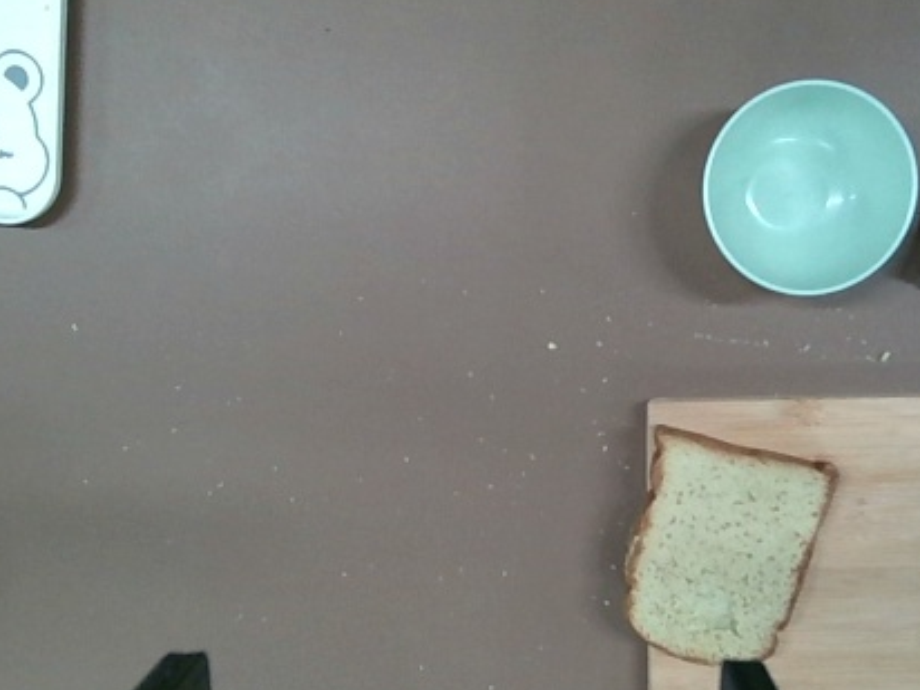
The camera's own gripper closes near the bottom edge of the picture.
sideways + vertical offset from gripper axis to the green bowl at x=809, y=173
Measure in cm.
18.2 centimetres to the right; 13.3 centimetres up

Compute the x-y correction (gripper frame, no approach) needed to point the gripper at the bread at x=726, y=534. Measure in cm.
13.5 centimetres to the right; 8.7 centimetres down

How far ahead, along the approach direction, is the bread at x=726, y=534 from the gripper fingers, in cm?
36.0 centimetres

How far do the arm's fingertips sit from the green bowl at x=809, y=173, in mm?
434 millimetres

